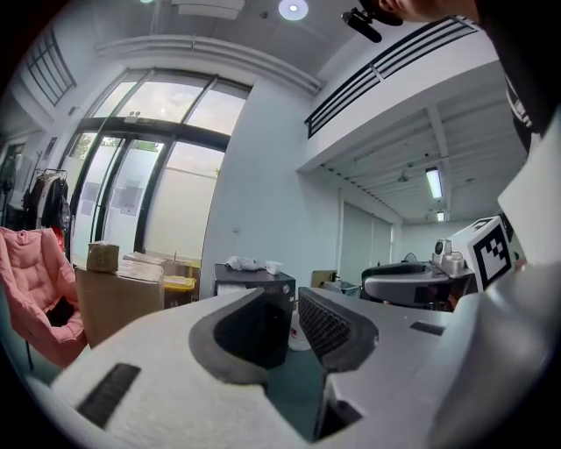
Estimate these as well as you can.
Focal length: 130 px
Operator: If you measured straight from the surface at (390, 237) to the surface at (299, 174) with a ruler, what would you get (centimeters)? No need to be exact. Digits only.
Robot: 451
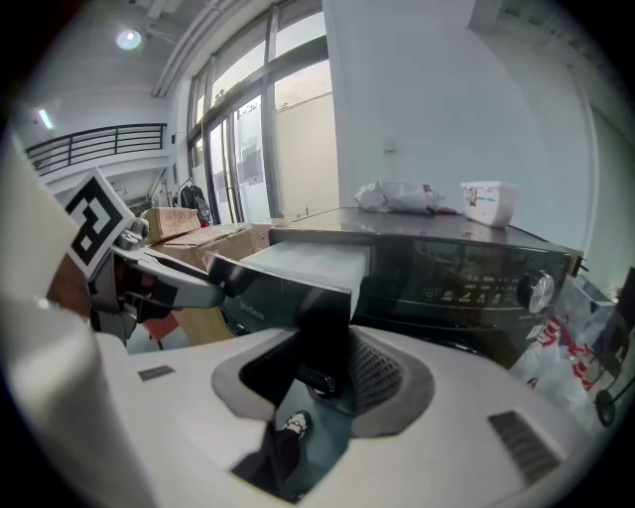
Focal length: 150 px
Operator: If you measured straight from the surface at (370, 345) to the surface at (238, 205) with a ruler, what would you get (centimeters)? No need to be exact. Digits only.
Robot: 249
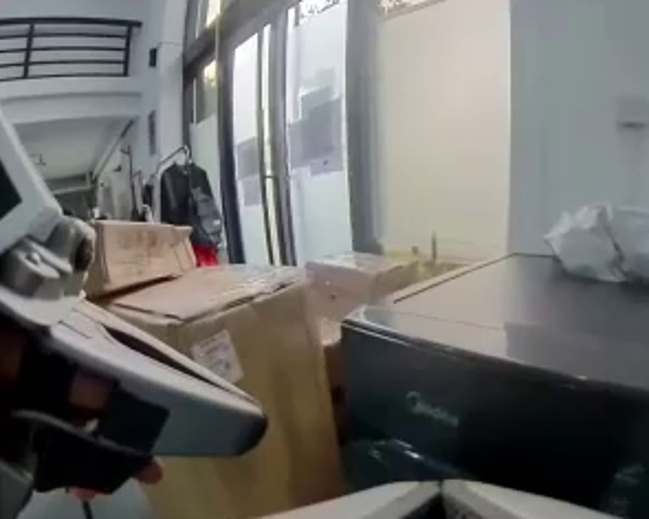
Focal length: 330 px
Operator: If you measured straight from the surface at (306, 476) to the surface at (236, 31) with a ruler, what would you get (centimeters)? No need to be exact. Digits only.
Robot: 328
